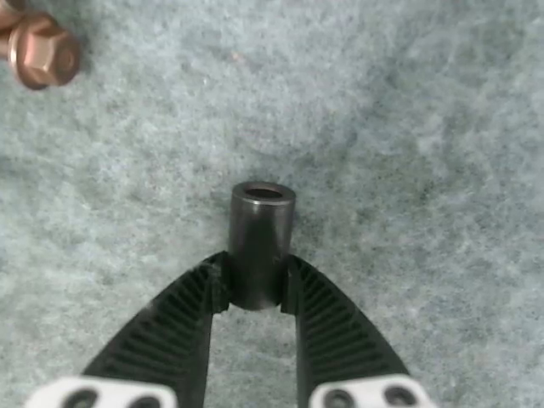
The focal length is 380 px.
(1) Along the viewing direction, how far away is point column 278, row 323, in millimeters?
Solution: 132 mm.
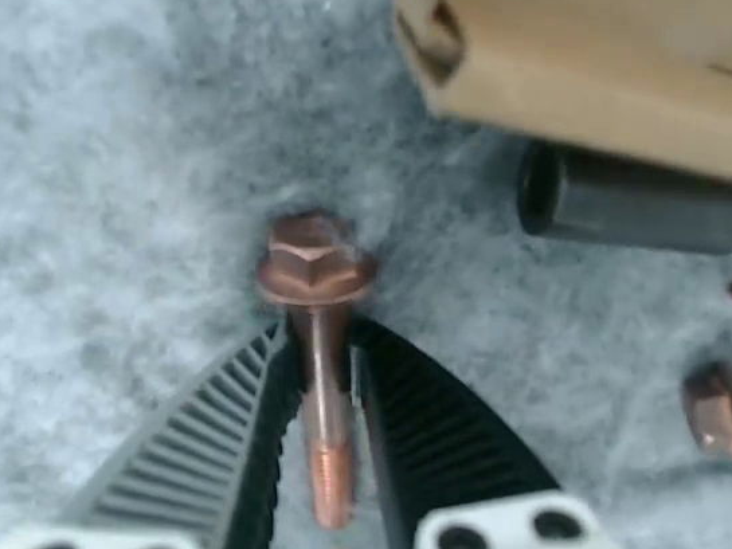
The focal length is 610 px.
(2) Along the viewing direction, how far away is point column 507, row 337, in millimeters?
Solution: 128 mm.
